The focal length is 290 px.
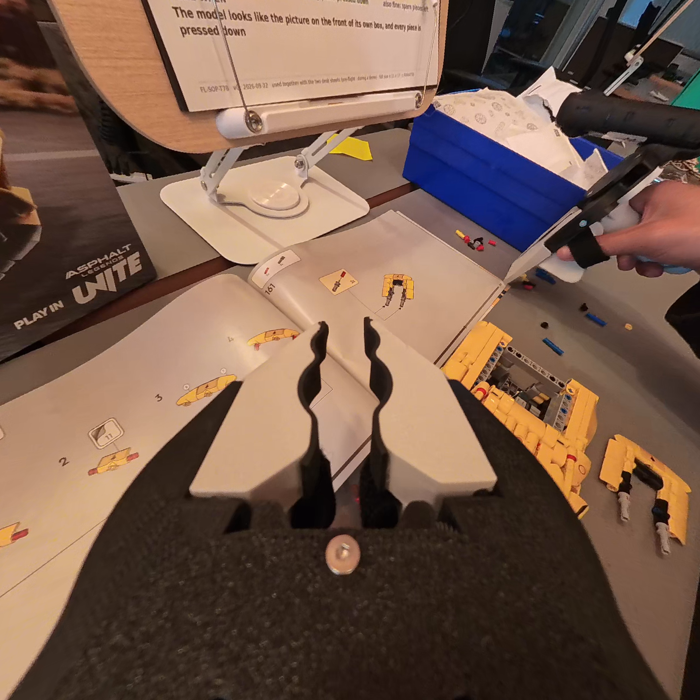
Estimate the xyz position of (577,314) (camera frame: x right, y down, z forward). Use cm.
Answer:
(29.2, -4.6, 37.7)

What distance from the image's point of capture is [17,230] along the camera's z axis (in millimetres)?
176

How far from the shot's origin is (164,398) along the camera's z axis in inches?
8.19

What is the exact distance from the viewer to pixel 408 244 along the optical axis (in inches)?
15.22

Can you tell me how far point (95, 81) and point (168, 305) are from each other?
132mm

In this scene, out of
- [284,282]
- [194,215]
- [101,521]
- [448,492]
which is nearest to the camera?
[448,492]

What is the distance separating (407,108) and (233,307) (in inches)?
9.91

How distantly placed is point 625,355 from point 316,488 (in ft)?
1.29

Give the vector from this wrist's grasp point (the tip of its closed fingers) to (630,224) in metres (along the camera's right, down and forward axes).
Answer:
(0.276, -0.109, 0.136)

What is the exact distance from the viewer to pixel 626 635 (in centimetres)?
4.5

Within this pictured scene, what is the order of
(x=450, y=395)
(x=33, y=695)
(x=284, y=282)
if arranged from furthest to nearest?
(x=284, y=282)
(x=450, y=395)
(x=33, y=695)

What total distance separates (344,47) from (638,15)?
723.6 cm

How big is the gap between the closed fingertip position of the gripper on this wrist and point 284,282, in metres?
0.14

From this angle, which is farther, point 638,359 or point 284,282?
point 638,359

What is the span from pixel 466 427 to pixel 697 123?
1.164ft

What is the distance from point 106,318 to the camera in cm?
24.5

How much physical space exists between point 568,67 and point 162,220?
6921 mm

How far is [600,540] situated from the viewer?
8.76 inches

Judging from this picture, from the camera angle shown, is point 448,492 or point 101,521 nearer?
point 448,492

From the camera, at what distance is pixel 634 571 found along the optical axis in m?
0.21

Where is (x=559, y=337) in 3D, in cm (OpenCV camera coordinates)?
(24.5, -1.4, 34.4)

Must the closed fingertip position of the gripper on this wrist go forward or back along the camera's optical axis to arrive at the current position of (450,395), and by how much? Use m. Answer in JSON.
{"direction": "back", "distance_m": 0.064}

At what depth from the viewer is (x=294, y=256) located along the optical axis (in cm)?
29.2

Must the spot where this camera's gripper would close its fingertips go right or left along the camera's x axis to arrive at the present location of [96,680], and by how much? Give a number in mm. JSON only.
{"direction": "left", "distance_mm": 33}

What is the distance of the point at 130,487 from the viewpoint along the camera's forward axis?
63 millimetres

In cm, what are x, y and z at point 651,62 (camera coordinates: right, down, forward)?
(320.2, -305.8, 312.1)
